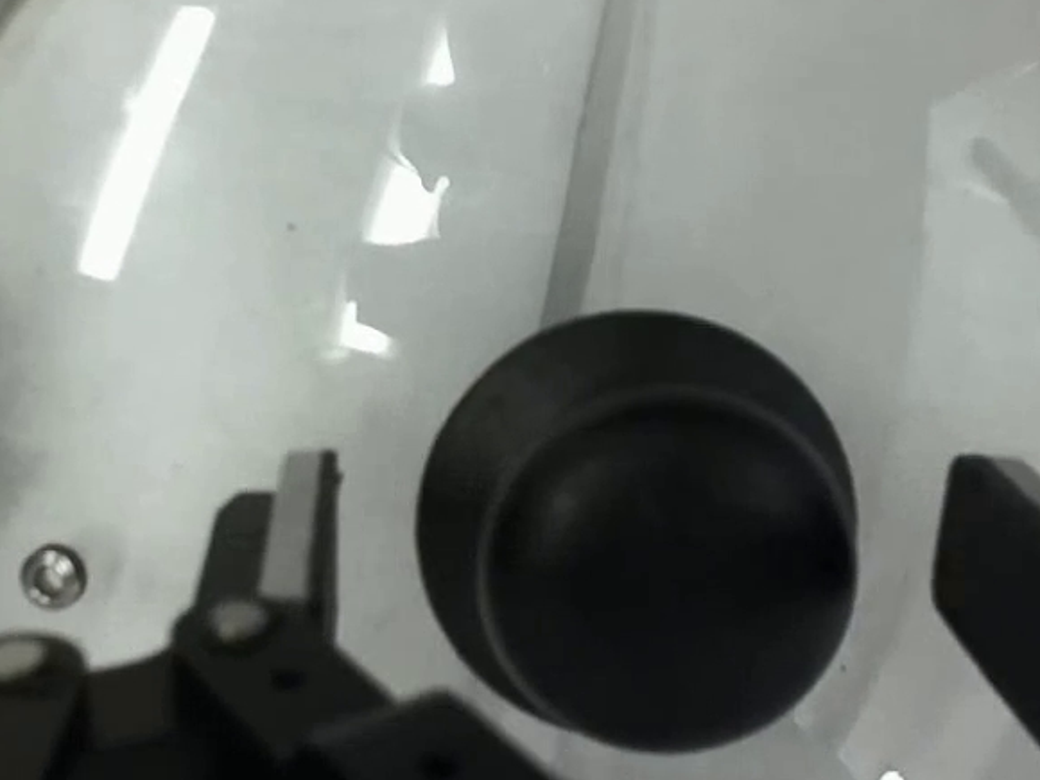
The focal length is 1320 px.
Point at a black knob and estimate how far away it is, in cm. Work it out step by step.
Position in the image: (633, 513)
Endpoints: (636, 312), (636, 748)
Size in pixels = 748 - 312 = 436 px
Real size: about 5.7 cm
Depth = focal length * real size / size in pixels = 1320 * 5.7 / 436 = 17.3 cm
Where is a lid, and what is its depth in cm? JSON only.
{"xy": [513, 26], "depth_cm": 20.1}
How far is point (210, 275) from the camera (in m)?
0.206
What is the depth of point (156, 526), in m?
0.210
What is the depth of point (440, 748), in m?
0.097
